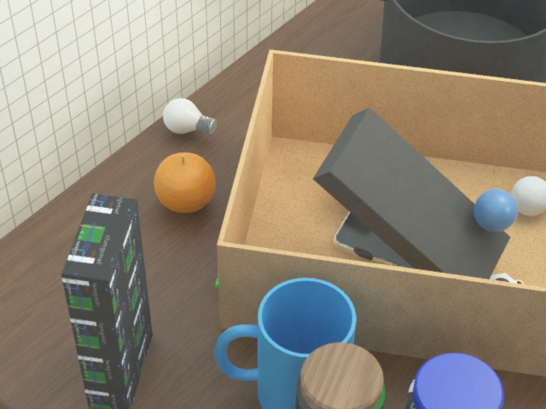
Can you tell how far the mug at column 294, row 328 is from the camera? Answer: It's 98.1 cm away.
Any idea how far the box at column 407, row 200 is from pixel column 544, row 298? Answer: About 15.5 cm apart.
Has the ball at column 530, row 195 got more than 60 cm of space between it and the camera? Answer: Yes.
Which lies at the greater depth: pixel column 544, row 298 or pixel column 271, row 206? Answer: Pixel column 271, row 206 is more distant.
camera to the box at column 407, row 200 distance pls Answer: The camera is 100.3 cm from the box at column 407, row 200.
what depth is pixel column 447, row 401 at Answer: It's 86.8 cm away.
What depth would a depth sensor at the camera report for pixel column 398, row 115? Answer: About 114.6 cm.
